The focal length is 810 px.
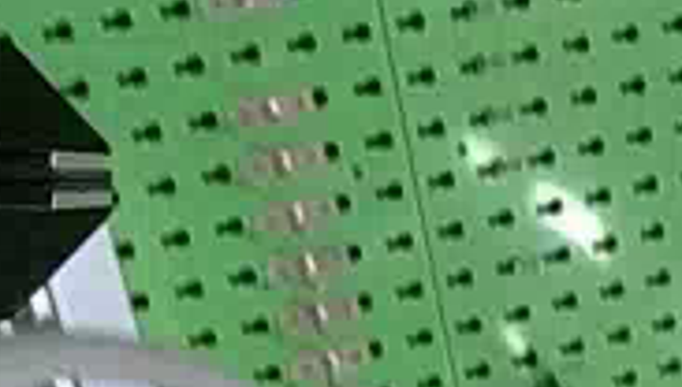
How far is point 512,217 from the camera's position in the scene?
763 millimetres

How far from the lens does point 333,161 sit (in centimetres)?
74.2

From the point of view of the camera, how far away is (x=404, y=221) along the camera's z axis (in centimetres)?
75.5

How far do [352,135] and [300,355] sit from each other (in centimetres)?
21.6

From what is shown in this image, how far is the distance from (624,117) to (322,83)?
288 mm

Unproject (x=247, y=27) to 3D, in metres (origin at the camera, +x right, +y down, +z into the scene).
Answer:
(-0.079, -0.144, 0.711)

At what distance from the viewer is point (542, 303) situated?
78.1cm

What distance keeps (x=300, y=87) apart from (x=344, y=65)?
4.4 centimetres

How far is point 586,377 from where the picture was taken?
800 mm

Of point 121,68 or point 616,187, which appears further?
point 616,187

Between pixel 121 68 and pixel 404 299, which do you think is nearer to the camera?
pixel 121 68

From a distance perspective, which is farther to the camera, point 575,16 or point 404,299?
point 404,299

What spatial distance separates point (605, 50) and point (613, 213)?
0.523 ft

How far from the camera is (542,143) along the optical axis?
74.5 cm

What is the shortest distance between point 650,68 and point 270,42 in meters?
0.355

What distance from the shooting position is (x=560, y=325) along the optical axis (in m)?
0.787

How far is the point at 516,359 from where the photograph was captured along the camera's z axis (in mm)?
798

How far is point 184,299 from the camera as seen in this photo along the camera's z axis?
76.1 cm

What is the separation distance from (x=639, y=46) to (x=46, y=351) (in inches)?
24.30

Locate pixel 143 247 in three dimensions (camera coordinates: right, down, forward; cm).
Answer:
(-17.4, 4.8, 74.8)

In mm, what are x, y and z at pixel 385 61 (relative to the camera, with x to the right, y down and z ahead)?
(42, -119, 722)
